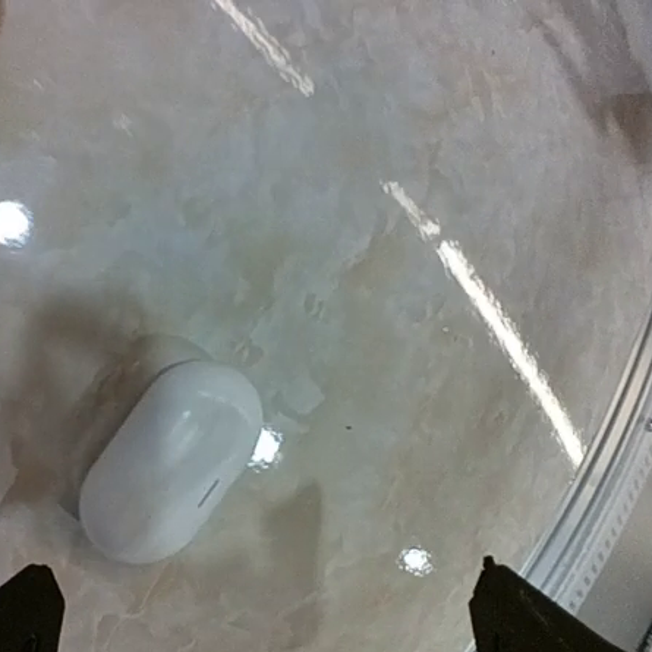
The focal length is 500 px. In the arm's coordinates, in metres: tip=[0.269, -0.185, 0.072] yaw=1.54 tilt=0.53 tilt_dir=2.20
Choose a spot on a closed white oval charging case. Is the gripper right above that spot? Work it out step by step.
Closed white oval charging case: pixel (169, 459)
Going straight down, the gripper lands at: (173, 481)
Gap right in the picture ≈ -0.004 m
Gap up in the picture ≈ 0.014 m
Picture right, in the arm's axes = (cos(yaw), sin(yaw)) = (cos(1.54), sin(1.54)) = (0.031, 1.000)
Picture up, in the arm's axes = (-sin(yaw), cos(yaw)) = (-1.000, 0.031)
Move = gap right * picture right + gap up * picture up = -0.004 * (0.031, 1.000) + 0.014 * (-1.000, 0.031) = (-0.014, -0.004) m
New position = tip + move = (0.269, -0.185) + (-0.014, -0.004) = (0.255, -0.189) m
Distance to move = sqrt((-0.014)^2 + (-0.004)^2) = 0.015 m
Lined up (within 0.02 m)? 0.015 < 0.02, so yes
